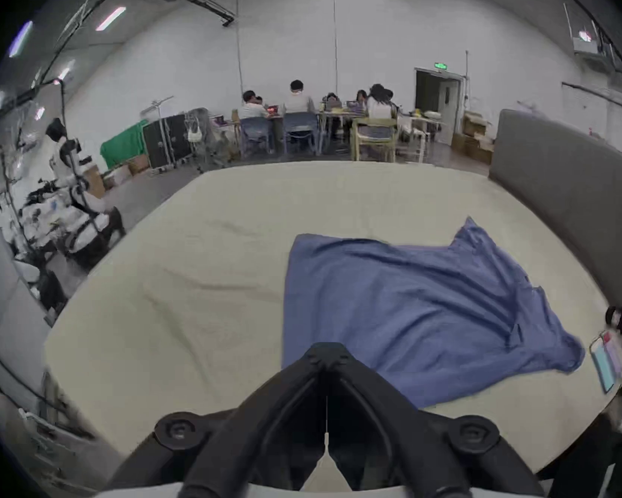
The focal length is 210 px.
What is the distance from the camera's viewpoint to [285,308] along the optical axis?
1.340 ft

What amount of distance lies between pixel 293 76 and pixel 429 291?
613.1cm

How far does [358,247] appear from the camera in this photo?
1.710 ft

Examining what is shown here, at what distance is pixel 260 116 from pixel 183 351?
339.4 centimetres

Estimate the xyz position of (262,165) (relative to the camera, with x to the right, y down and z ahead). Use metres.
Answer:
(-0.317, -0.537, 1.290)

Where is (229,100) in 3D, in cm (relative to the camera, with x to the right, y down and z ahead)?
(-239.3, -420.5, 483.3)

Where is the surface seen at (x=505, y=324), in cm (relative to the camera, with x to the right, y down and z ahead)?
(40.0, 15.7, 29.8)

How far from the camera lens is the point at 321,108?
140.91 inches

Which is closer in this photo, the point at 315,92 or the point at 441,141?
the point at 315,92

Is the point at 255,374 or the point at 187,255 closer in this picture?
the point at 255,374

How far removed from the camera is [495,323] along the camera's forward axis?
11.97 inches

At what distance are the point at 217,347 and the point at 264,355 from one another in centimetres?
9.5

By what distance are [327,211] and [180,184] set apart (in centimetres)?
334.3

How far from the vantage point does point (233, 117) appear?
3.548m

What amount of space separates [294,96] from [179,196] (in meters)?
2.407

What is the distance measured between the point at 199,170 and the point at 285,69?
11.763ft

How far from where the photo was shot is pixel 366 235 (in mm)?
583

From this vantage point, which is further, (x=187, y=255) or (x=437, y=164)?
(x=437, y=164)

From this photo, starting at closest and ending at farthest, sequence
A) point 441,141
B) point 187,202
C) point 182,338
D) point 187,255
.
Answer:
1. point 182,338
2. point 187,255
3. point 187,202
4. point 441,141

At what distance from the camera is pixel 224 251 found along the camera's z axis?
57.0cm

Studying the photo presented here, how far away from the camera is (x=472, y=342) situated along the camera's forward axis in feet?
0.946

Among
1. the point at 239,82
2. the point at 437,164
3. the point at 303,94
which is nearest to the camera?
the point at 303,94

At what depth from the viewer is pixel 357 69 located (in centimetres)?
408.4
